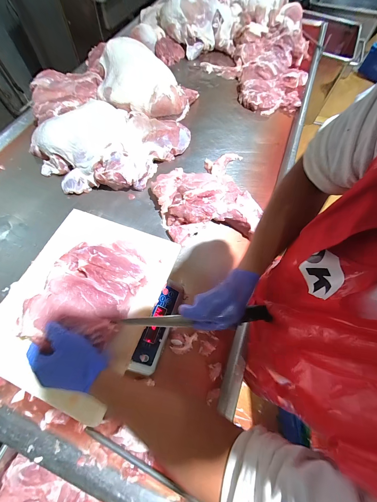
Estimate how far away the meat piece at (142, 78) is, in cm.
86.1
